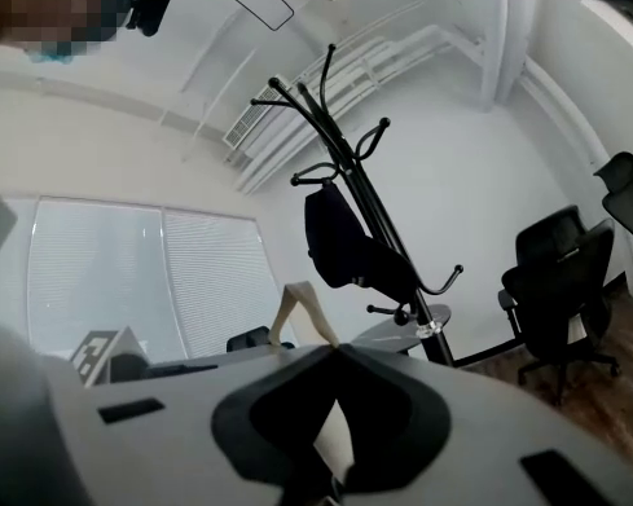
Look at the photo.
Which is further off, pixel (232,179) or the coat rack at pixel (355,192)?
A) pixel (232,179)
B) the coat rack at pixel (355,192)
A
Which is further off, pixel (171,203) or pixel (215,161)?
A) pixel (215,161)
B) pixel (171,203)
A
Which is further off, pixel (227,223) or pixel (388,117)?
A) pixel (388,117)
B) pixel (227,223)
B
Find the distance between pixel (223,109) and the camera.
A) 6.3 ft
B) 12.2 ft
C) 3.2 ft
A
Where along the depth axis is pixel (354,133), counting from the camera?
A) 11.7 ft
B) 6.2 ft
B
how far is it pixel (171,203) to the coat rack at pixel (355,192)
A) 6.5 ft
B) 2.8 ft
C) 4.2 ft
A
